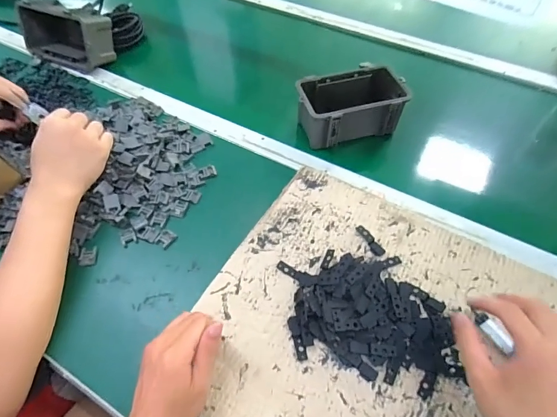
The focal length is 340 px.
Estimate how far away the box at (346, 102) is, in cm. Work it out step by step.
Edge pixels: (298, 116), (410, 95)
Actual span ≈ 19.7 cm
Span in the image = √((410 - 298)² + (116 - 95)²) = 114 px
Depth = focal length · actual span / span in the image = 340 · 19.7 / 114 = 58.8 cm
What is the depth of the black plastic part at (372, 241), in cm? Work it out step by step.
Edge pixels: (357, 226), (382, 255)
Actual span ≈ 5.4 cm
Span in the image = √((382 - 357)² + (255 - 226)²) = 38 px
Depth = focal length · actual span / span in the image = 340 · 5.4 / 38 = 48.3 cm
